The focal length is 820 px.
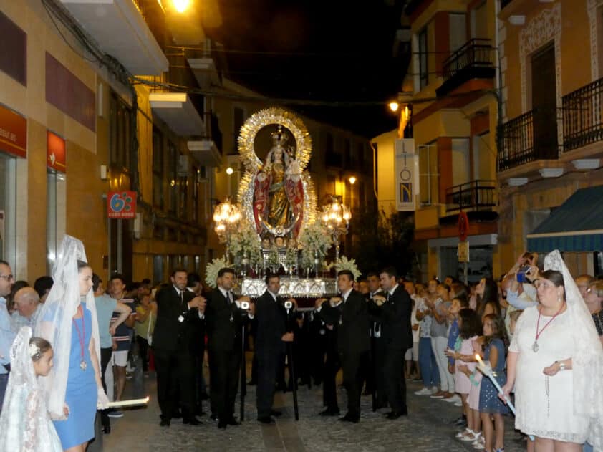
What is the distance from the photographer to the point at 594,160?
1532 centimetres

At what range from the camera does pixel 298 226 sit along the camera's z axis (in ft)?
53.7

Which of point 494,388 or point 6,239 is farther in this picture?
point 6,239

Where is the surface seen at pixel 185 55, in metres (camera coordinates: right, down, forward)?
(-4.25, -6.27, 30.14)

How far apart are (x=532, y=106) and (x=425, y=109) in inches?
247

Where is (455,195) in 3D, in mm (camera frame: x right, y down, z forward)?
(4367, -875, 23297)

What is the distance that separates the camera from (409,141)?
76.6 ft

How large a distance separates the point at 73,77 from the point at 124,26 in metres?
1.54

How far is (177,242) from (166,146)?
11.9ft

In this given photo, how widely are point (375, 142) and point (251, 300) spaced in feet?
79.4

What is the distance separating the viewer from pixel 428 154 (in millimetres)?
24641

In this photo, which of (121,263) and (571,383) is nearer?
(571,383)

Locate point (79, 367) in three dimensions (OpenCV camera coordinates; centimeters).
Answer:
(-178, 114, 659)

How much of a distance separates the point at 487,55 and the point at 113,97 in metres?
9.50

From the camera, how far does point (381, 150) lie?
116 feet

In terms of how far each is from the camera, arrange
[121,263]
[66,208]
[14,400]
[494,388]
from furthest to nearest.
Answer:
[121,263], [66,208], [494,388], [14,400]

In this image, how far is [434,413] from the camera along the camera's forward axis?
436 inches

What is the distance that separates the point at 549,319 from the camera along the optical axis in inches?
256

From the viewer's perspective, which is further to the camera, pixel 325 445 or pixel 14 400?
pixel 325 445

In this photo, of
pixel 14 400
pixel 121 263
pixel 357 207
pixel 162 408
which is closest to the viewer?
pixel 14 400

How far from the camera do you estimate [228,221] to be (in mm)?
16219

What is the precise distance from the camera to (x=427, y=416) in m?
10.9

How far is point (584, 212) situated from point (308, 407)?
6728mm
